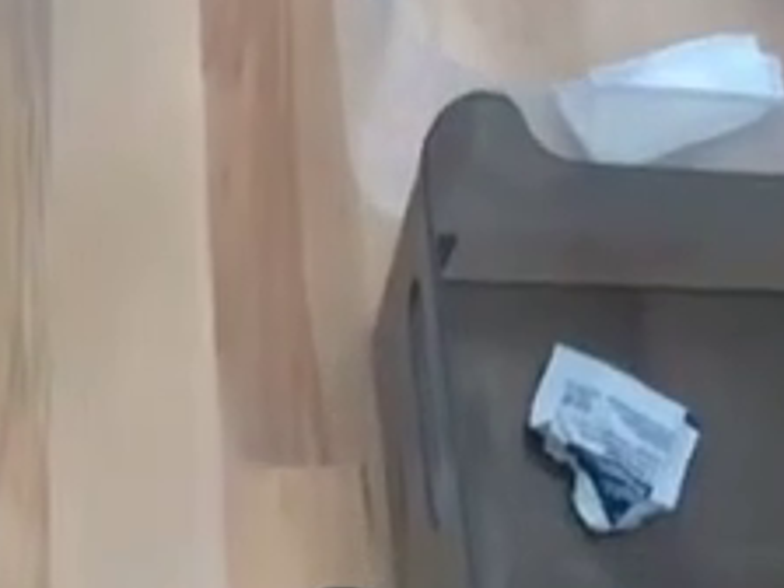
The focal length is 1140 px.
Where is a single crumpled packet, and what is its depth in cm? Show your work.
Position in the image: (607, 439)
Endpoints: (530, 416), (683, 485)
Size in pixels = √((683 - 530)² + (485 - 416)²) = 168 px
Real size ≈ 4.6 cm
Distance from the camera = focal length · real size / size in pixels = 1140 · 4.6 / 168 = 31.2 cm
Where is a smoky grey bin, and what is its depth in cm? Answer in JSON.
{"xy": [733, 404], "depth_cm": 33.9}
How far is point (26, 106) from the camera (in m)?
0.318
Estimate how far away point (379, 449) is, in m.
0.309
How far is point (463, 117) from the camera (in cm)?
25.8
